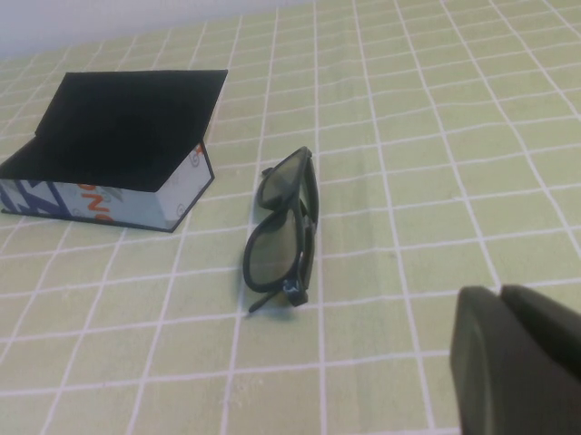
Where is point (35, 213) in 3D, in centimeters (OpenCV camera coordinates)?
(-19.6, -1.2, 43.2)

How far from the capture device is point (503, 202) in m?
0.34

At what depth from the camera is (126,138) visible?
42.2cm

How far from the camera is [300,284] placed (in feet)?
0.97

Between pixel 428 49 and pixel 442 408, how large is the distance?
15.22 inches

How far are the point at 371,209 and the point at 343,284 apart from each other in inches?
2.68

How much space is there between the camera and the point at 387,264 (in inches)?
12.70

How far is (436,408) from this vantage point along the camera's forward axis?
248 millimetres

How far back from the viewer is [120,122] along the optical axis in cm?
43.5

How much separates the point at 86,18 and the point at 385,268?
59.4 cm

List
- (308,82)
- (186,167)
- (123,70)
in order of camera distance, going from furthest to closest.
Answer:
(123,70) → (308,82) → (186,167)

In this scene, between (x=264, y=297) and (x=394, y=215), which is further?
(x=394, y=215)

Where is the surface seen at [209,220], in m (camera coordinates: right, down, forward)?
(-0.056, -0.006, 0.389)

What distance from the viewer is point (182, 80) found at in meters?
0.44

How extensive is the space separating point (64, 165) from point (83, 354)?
165 millimetres

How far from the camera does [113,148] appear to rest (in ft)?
1.38

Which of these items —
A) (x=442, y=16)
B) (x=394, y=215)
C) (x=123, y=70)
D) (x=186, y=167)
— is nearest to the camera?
(x=394, y=215)

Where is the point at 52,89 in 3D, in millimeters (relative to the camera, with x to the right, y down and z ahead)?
(-275, -163, 647)

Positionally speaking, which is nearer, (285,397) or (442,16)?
(285,397)

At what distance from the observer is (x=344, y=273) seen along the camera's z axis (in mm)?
324

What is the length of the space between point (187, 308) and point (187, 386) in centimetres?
5.5

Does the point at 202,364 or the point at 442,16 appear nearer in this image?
the point at 202,364

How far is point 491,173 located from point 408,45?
233 millimetres
